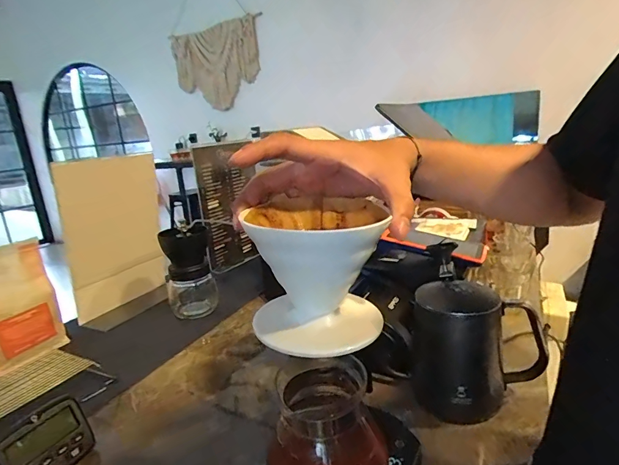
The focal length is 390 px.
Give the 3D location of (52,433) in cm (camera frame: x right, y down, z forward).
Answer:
(-26.3, 20.5, 39.4)

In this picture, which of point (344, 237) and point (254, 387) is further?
point (254, 387)

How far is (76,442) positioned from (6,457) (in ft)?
0.197

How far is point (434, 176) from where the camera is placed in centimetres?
36.3

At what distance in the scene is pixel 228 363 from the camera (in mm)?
566

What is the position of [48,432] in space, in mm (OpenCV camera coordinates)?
(-265, 203, 392)

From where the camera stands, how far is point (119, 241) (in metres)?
1.210

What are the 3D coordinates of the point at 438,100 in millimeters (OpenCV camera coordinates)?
(788, -810, 2363)

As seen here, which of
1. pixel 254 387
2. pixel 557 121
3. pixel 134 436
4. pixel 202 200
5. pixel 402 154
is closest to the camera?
pixel 402 154

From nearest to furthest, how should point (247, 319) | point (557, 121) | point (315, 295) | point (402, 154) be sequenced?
1. point (315, 295)
2. point (402, 154)
3. point (247, 319)
4. point (557, 121)

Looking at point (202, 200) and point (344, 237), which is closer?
point (344, 237)

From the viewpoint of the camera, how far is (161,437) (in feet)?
1.433

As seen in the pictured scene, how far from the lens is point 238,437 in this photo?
16.75 inches

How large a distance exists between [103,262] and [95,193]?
0.304 metres

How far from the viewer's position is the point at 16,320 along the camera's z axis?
0.594 meters

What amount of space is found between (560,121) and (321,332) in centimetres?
253.6

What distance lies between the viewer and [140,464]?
402 millimetres

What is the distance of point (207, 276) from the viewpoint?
719 millimetres

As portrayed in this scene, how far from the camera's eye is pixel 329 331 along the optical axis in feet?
0.951

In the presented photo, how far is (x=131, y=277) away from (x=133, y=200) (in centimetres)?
42.9

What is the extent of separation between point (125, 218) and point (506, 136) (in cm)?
233.0

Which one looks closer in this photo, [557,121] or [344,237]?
[344,237]

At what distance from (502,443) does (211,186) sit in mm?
760
